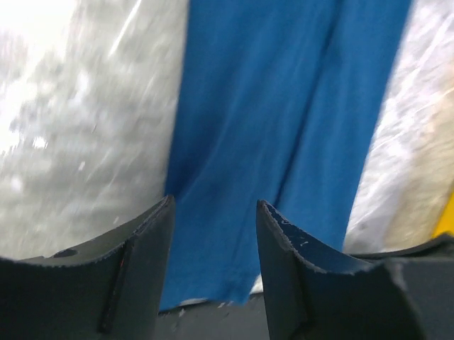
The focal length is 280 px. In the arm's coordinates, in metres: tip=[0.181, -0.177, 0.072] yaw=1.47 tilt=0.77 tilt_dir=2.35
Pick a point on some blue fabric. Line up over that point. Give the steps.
Blue fabric: pixel (284, 81)
Spot straight below the gripper: (174, 174)
Gap right in the image ≈ 0.089 m
Gap up in the image ≈ 0.063 m
Image right, in the arm's axes = (cos(yaw), sin(yaw)) = (cos(1.47), sin(1.47)) = (0.101, 0.995)
Image up, in the arm's axes = (-sin(yaw), cos(yaw)) = (-0.995, 0.101)
Move = gap right × image right + gap up × image up = 0.089 × (0.101, 0.995) + 0.063 × (-0.995, 0.101) = (-0.054, 0.095) m
New position = tip + move = (0.181, -0.177) + (-0.054, 0.095) = (0.127, -0.082) m
Distance to move = √((-0.054)² + 0.095²) = 0.109 m
Lined up before moving (within 0.02 m)? 0.109 ≥ 0.02, so no
